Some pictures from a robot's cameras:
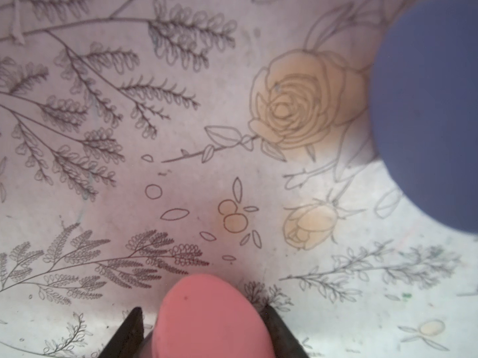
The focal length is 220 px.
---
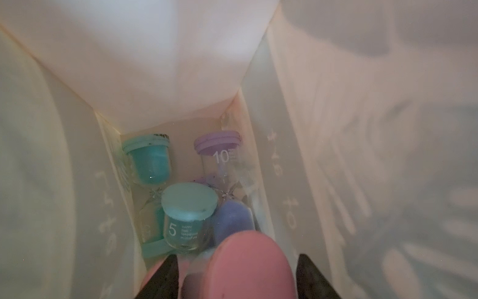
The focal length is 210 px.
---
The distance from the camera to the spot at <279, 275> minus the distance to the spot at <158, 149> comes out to -110 millimetres.
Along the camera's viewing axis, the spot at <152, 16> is 62 millimetres out.
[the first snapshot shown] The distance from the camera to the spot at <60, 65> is 63 millimetres.
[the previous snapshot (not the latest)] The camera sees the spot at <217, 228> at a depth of 82 millimetres.
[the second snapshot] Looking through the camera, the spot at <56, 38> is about 64 millimetres away.
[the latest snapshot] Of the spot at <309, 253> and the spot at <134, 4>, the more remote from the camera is the spot at <309, 253>.
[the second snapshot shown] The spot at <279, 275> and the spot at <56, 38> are 105 millimetres apart.
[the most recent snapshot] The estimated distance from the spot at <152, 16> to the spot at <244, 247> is 77 millimetres.
